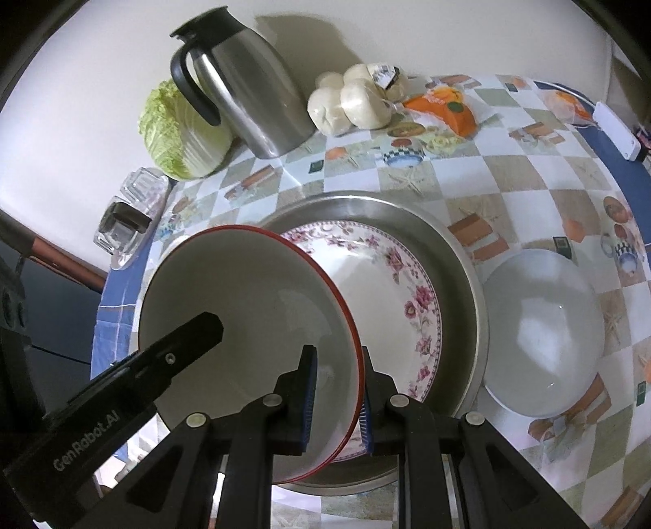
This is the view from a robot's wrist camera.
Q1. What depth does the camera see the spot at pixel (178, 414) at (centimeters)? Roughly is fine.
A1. ~10cm.

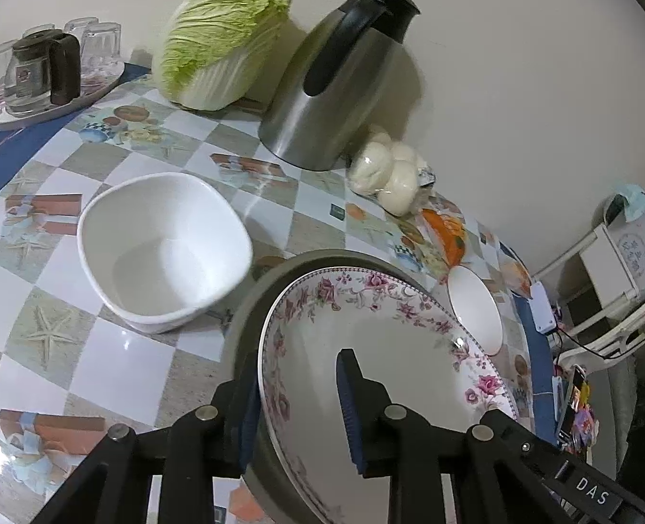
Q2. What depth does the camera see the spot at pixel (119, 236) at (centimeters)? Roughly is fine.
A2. ~18cm.

